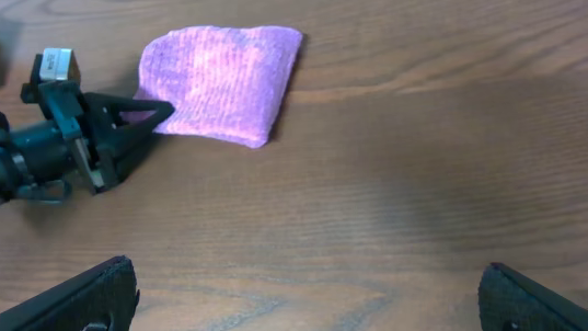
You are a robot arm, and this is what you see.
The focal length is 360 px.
By my estimate, the spot at pixel (x=35, y=180) is 30.4 cm from the camera.
Along the camera's viewing axis, the spot at pixel (x=322, y=104) is 34.6 cm out.
Going straight from the spot at pixel (x=135, y=201) to the spot at pixel (x=574, y=182) covers 37.9 cm.
